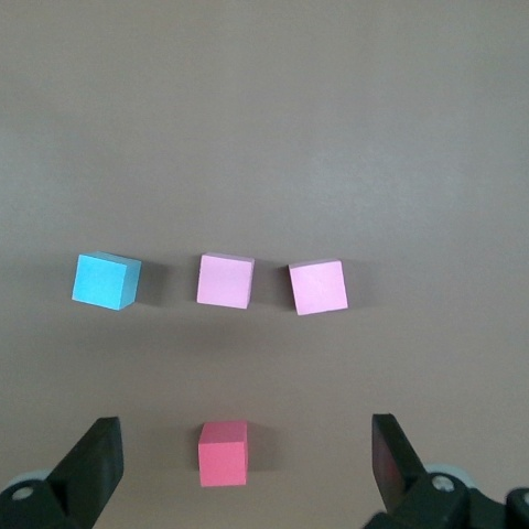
Once the picture is rotated 180 degrees, which would have the larger top-origin y pixel value, the pink block located at (223, 446) or the pale pink-lilac block located at (225, 274)?
the pale pink-lilac block
In pixel coordinates where y counts downward from the top row, which of the pink block located at (223, 446) or the light blue cube located at (105, 276) has the larger y value?
the pink block
To slide the pink block located at (223, 446) horizontally in the image until it touches the light blue cube located at (105, 276), which way does the pink block located at (223, 446) move, right or left?
left
If someone slid the pale pink-lilac block located at (225, 274) farther out on the gripper's same side, would it move right or left as seen by the camera?
left
Which sideways nudge to the pink block located at (223, 446) is the risky one with the light blue cube located at (105, 276) nearby, right or left from the camera's view?
left
